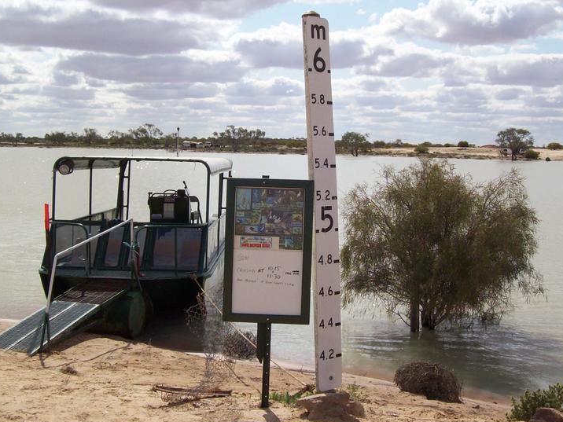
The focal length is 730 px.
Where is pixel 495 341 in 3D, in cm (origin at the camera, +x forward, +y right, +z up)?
(1588, 463, -282)

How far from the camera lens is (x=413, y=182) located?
52.8ft

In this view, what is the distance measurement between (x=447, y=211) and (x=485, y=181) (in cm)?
347

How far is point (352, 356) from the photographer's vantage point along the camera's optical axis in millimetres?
14078

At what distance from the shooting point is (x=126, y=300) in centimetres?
1204

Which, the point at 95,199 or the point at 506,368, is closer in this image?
the point at 506,368

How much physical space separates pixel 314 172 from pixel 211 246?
770 cm

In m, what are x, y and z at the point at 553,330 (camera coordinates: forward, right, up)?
(17.23, 6.37, -2.80)

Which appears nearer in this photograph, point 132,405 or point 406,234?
point 132,405

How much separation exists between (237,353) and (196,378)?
307 centimetres

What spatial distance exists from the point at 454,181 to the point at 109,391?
10.2 meters

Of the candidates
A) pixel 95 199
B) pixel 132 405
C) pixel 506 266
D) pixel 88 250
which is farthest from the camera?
pixel 95 199

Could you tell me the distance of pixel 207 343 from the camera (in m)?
12.6

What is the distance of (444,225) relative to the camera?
15558 mm

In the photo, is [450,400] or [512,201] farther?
[512,201]

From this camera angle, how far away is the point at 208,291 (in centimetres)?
1391

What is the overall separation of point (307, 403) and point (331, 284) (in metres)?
1.17

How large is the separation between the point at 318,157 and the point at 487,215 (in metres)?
9.45

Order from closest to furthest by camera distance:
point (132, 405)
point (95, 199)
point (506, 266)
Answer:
1. point (132, 405)
2. point (506, 266)
3. point (95, 199)

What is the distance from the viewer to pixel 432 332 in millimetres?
16084

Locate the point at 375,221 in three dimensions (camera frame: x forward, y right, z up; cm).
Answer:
(1599, 205, -22)

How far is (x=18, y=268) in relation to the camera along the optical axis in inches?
920

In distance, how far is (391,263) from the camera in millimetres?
15886
